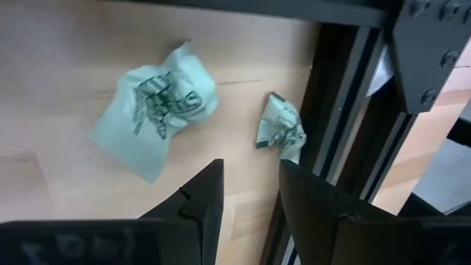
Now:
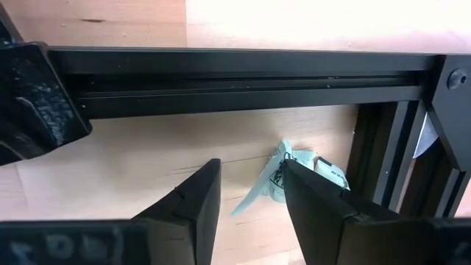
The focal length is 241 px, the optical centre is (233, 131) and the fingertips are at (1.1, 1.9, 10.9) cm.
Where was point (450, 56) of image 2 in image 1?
out of view
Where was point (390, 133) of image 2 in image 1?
[347, 65]
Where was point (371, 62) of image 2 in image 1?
out of view
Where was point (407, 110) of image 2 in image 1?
[367, 39]
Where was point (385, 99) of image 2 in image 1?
[348, 20]
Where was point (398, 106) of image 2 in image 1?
[358, 33]
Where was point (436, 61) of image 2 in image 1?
out of view
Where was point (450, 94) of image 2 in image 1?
[411, 24]
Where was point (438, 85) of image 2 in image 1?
[402, 10]
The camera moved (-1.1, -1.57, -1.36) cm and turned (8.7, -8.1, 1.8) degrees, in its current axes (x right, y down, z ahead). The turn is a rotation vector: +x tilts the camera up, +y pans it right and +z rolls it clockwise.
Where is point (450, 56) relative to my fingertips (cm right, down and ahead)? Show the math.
Match in image 1: out of view, so can't triangulate
Estimated depth ~ 9.9 cm
Right of the camera = (x - centre x) * depth / focal length = (450 - 233) * 9.9 / 241 = 8.9 cm
Down from the camera = (y - centre y) * depth / focal length = (56 - 131) * 9.9 / 241 = -3.1 cm
From the fingertips = (right, down, depth) - fingertips = (8.9, -3.1, 9.9) - (1.1, 1.9, 10.9) = (7.8, -5.0, -1.0) cm
Between the fingers? no
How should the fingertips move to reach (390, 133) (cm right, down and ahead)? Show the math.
Match in image 1: (347, 65)
Lens distortion: small
With the camera's turn undone = (347, 65) rotated by (-8.7, 8.1, -1.8) degrees = (386, 95)
Shift in y = 95 - 133 = -38 px
Pixels from centre = 95 - 131 = -36 px
Depth = (focal length * move down - pixels from centre * move ahead) / shift = (241 * (-1.57) - (-36) * (-1.36)) / (-38) = (-378.37 - 48.96) / (-38) = -427.33 / (-38) = 11.2 cm
Right of the camera = (x - centre x) * depth / focal length = (390 - 233) * 11.2 / 241 = 7.3 cm
Down from the camera = (y - centre y) * depth / focal length = (133 - 131) * 11.2 / 241 = 0.1 cm
From the fingertips = (right, down, depth) - fingertips = (7.3, 0.1, 11.2) - (1.1, 1.9, 10.9) = (6.2, -1.8, 0.3) cm
Between the fingers? no
